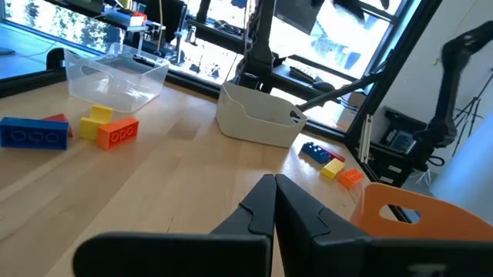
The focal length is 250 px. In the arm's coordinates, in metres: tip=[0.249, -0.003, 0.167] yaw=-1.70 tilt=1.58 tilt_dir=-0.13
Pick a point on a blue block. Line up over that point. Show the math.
Blue block: at (26, 133)
Where the gripper would land: below the picture
Offset right in the picture: about -0.261 m
Offset up in the picture: about 0.202 m
Picture right, in the arm's axes = (cos(yaw), sin(yaw)) = (cos(-1.70), sin(-1.70)) = (-0.129, -0.992)
Picture up, in the arm's axes = (-sin(yaw), cos(yaw)) = (0.992, -0.129)
Move = offset right * picture right + offset up * picture up = -0.261 * (-0.129, -0.992) + 0.202 * (0.992, -0.129) = (0.234, 0.233) m
Target = tip + move = (0.249, -0.003) + (0.234, 0.233) = (0.483, 0.230) m
Length of the move = sqrt(0.234^2 + 0.233^2) = 0.330 m
Already lined up (within 0.02 m)? 0.330 >= 0.02, so no
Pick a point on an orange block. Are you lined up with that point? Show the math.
Orange block: at (117, 133)
Where the gripper would land: below the picture
Offset right in the picture: about -0.178 m
Offset up in the picture: about 0.266 m
Picture right, in the arm's axes = (cos(yaw), sin(yaw)) = (cos(-1.70), sin(-1.70)) = (-0.129, -0.992)
Picture up, in the arm's axes = (-sin(yaw), cos(yaw)) = (0.992, -0.129)
Move = offset right * picture right + offset up * picture up = -0.178 * (-0.129, -0.992) + 0.266 * (0.992, -0.129) = (0.287, 0.142) m
Target = tip + move = (0.249, -0.003) + (0.287, 0.142) = (0.536, 0.139) m
Length of the move = sqrt(0.287^2 + 0.142^2) = 0.320 m
Lined up (within 0.02 m)? 0.320 >= 0.02, so no
